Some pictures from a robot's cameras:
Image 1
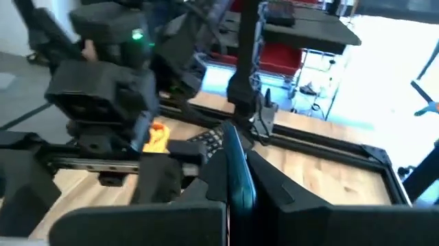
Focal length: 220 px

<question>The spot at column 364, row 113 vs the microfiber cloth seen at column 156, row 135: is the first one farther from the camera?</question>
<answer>Yep.</answer>
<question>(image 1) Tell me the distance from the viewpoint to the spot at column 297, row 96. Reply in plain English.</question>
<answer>Seen from the camera, the spot at column 297, row 96 lies at a depth of 7.8 feet.</answer>
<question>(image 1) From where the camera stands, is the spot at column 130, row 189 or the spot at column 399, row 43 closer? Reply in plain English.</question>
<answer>Of the spot at column 399, row 43 and the spot at column 130, row 189, the one nearer the lens is the spot at column 130, row 189.</answer>
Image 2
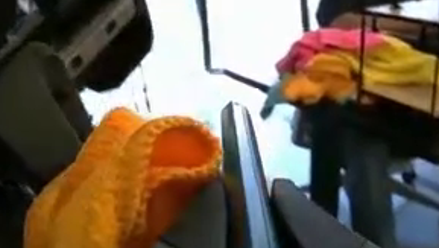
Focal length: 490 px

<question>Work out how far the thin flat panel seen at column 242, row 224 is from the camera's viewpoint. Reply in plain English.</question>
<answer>The scene depth at the thin flat panel seen at column 242, row 224 is 0.3 feet.</answer>
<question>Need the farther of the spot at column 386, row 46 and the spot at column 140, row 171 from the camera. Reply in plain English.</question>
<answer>Of the spot at column 386, row 46 and the spot at column 140, row 171, the one sitting further away is the spot at column 386, row 46.</answer>
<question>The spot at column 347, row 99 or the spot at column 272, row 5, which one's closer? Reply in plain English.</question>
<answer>Comparing the spot at column 272, row 5 with the spot at column 347, row 99, the nearer to the camera is the spot at column 347, row 99.</answer>
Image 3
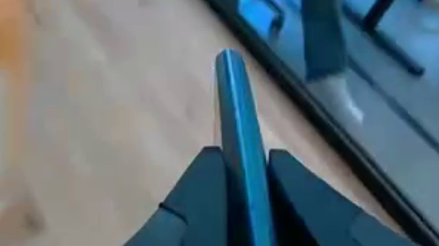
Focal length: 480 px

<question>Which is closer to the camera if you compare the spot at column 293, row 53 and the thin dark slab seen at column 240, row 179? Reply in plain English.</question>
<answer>Of the two, the spot at column 293, row 53 and the thin dark slab seen at column 240, row 179, the one nearest the camera is the thin dark slab seen at column 240, row 179.</answer>
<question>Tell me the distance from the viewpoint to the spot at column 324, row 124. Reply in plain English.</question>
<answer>The distance from the camera to the spot at column 324, row 124 is 1.8 feet.</answer>
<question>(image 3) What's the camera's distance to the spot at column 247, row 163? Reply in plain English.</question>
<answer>The spot at column 247, row 163 appears at a camera distance of 0.3 feet.</answer>
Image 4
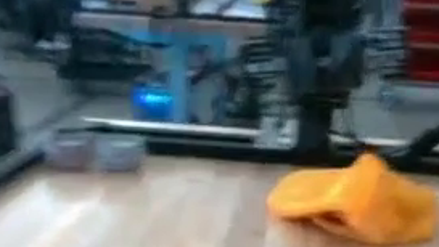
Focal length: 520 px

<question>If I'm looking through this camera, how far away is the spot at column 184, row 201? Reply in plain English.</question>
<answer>In camera coordinates, the spot at column 184, row 201 has a depth of 2.1 feet.</answer>
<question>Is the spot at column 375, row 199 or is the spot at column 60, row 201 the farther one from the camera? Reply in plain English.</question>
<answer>Given the spot at column 375, row 199 and the spot at column 60, row 201, the farther one from the lens is the spot at column 60, row 201.</answer>
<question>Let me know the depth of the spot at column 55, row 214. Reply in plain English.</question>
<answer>In camera coordinates, the spot at column 55, row 214 has a depth of 1.9 feet.</answer>
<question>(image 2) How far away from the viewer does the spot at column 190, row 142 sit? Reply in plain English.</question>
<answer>The distance from the camera to the spot at column 190, row 142 is 0.4 feet.</answer>
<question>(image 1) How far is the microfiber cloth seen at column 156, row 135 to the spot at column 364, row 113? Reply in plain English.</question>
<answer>Measured point to point, the microfiber cloth seen at column 156, row 135 and the spot at column 364, row 113 are 8.8 feet apart.</answer>
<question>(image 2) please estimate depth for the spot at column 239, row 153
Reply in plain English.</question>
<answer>The z-distance from the camera to the spot at column 239, row 153 is 0.3 feet.</answer>
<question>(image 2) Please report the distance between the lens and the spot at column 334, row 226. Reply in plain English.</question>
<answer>In camera coordinates, the spot at column 334, row 226 has a depth of 0.3 feet.</answer>
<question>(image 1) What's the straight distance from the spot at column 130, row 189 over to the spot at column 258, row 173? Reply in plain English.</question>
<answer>The spot at column 130, row 189 and the spot at column 258, row 173 sit about 1.4 feet from each other.</answer>
